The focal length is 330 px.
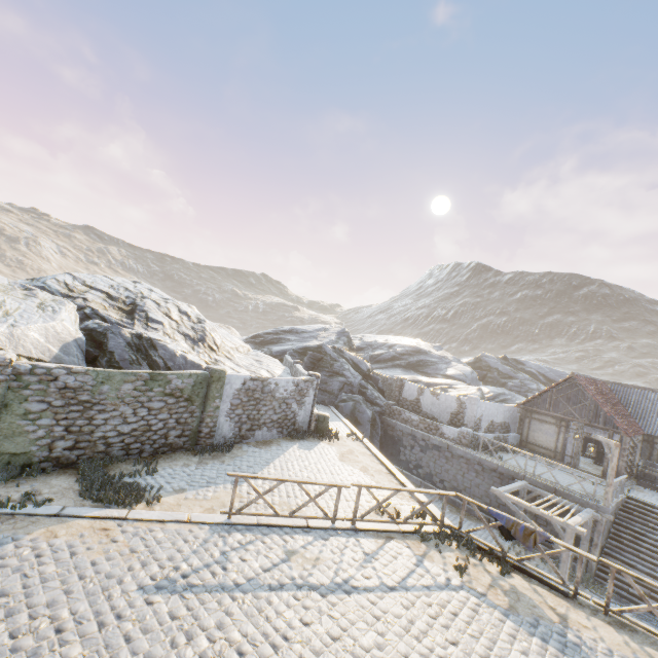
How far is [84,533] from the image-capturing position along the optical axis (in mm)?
7270

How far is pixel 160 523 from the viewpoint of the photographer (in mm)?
8062

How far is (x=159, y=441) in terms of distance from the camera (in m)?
11.8

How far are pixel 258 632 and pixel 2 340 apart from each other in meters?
10.6

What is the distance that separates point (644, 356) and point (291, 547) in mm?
104884

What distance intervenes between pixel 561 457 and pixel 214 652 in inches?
939

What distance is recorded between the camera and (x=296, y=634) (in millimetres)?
5801

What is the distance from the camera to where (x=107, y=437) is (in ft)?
34.3

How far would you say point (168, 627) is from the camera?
18.0 ft

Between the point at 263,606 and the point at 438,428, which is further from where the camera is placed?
the point at 438,428

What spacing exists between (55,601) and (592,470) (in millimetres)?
27450

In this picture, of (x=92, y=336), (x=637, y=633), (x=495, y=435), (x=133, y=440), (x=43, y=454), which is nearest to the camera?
(x=637, y=633)

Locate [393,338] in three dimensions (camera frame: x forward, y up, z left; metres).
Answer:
(42.66, -1.27, -8.33)

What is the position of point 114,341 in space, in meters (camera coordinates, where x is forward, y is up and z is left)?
(13.35, -0.52, 8.70)

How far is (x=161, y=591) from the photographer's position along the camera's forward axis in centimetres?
615

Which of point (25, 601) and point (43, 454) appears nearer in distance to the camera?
point (25, 601)

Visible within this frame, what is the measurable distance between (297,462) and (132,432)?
6188mm

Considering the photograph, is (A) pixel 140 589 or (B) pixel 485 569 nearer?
(A) pixel 140 589

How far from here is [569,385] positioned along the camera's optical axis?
21.7 m

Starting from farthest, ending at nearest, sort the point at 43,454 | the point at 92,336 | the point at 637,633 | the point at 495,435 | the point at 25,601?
the point at 495,435 > the point at 92,336 > the point at 43,454 > the point at 637,633 > the point at 25,601

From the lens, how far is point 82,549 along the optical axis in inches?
268

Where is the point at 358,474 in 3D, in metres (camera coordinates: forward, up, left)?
(13.41, -5.93, -1.19)

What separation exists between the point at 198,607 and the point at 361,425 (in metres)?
19.3
